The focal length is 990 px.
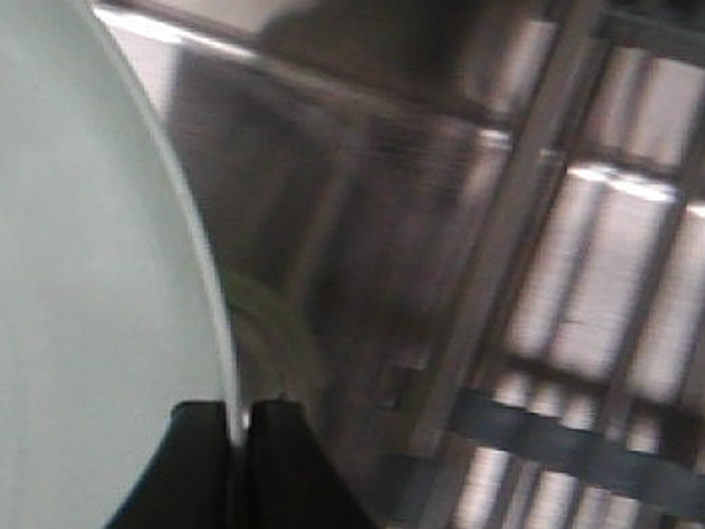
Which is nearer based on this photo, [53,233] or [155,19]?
[53,233]

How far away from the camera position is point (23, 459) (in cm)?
14.9

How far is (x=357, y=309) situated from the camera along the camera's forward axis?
16.80 inches

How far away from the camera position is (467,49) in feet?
1.207

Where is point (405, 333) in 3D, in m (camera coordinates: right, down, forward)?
(0.022, 0.029, 0.426)

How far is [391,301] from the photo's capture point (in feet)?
1.400

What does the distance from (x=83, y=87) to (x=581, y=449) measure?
7.75 inches

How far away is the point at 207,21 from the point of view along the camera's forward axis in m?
0.416

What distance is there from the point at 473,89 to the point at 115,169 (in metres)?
0.269

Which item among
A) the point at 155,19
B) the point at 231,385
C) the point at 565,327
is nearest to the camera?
the point at 231,385

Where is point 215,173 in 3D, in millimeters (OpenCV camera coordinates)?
(-59, -40, 433)

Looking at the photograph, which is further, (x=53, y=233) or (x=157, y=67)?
(x=157, y=67)

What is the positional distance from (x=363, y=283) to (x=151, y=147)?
29.6cm

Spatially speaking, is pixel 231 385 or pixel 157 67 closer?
pixel 231 385

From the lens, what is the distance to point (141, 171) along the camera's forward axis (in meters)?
0.141

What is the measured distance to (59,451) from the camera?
0.485ft

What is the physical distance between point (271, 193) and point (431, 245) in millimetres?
72

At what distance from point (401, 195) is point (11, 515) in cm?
30.2

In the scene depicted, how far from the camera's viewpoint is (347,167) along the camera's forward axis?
1.420 ft

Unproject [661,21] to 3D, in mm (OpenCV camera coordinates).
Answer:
(88, -70, 299)

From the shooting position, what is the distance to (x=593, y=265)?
1.238 ft

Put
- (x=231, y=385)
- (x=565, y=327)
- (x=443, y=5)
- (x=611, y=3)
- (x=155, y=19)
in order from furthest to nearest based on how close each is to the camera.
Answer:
1. (x=155, y=19)
2. (x=565, y=327)
3. (x=443, y=5)
4. (x=611, y=3)
5. (x=231, y=385)

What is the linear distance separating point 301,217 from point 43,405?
0.940ft
